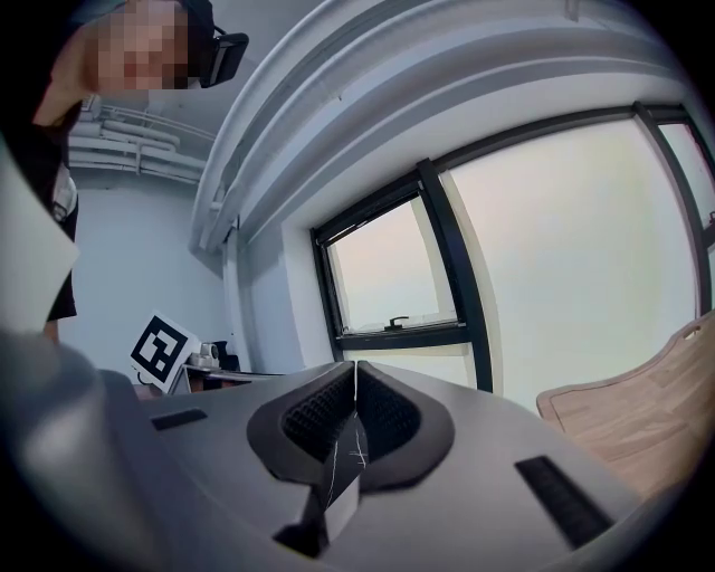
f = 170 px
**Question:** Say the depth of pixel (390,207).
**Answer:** about 941 mm

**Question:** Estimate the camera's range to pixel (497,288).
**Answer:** about 680 mm

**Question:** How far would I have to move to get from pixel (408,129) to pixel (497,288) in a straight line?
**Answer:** about 832 mm

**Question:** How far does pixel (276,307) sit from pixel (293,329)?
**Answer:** about 242 mm

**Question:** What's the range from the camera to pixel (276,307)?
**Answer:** about 1146 mm

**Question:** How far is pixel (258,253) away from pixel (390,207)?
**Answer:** about 1154 mm

